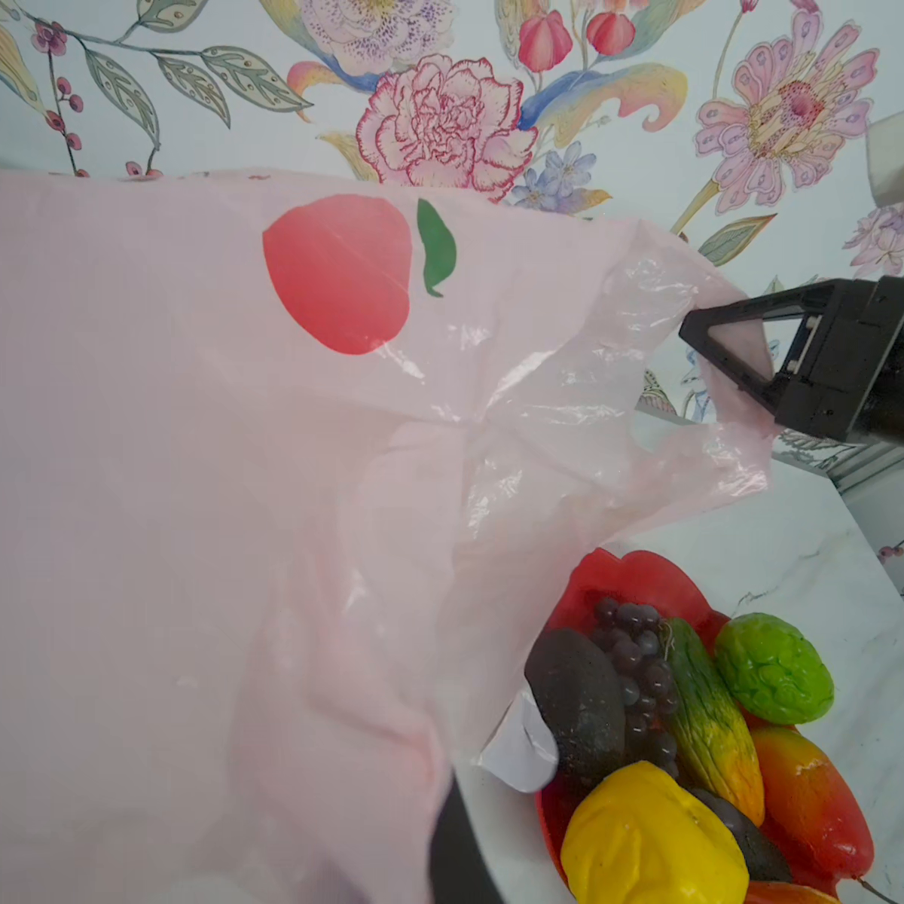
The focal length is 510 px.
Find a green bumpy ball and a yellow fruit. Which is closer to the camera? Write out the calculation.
Green bumpy ball: pixel (771, 667), depth ~ 34.1 cm
Yellow fruit: pixel (650, 849), depth ~ 22.7 cm
Depths: 22.7 < 34.1
Closer to the camera: yellow fruit
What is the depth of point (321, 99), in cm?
43.9
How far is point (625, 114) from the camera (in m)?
0.451
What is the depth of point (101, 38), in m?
0.405
